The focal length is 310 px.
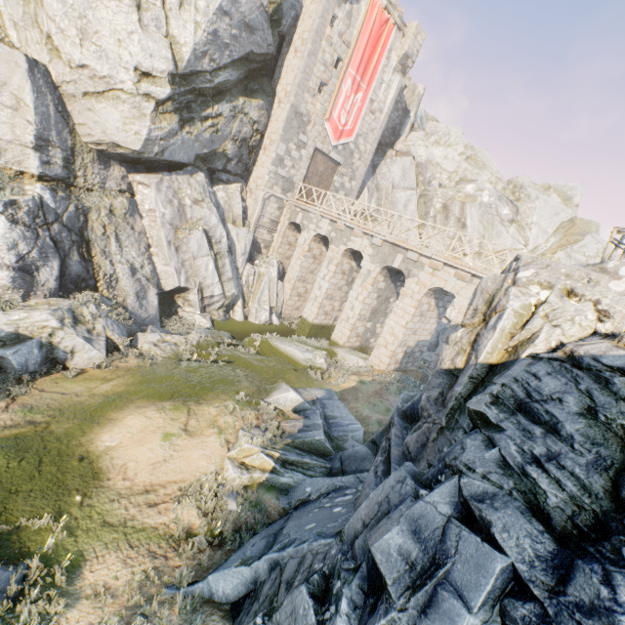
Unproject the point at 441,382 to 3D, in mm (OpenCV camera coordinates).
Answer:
(2533, 1367, 6117)

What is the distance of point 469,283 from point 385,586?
43.5 feet

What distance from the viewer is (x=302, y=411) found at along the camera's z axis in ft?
36.8

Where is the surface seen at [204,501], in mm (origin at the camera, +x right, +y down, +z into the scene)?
(-2512, 4398, 7273)

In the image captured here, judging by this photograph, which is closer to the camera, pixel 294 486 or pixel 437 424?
pixel 437 424

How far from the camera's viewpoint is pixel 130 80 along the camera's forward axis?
14.2 meters

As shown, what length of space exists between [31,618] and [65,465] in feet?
10.7

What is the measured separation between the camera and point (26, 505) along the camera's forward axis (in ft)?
21.2

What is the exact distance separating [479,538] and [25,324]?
43.2 feet

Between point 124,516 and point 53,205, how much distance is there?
1237 cm

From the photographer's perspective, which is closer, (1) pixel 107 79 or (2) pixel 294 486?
(2) pixel 294 486

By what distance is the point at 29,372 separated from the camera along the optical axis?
9875mm

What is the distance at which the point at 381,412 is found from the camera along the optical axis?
1245 centimetres

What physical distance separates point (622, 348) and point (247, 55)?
22.2 m

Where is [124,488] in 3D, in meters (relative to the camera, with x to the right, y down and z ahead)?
(-4.36, 4.09, 7.25)

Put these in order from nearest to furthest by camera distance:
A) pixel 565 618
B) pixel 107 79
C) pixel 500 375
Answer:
pixel 565 618, pixel 500 375, pixel 107 79

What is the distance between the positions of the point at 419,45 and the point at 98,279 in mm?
27445

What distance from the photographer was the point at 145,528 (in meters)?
6.57

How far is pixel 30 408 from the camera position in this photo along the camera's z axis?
28.9 feet

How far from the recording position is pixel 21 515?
6.25 metres

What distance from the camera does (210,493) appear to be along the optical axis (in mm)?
7281

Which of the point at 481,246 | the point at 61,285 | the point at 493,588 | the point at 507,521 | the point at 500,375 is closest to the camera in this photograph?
the point at 493,588

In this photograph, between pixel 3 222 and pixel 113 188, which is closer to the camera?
pixel 3 222
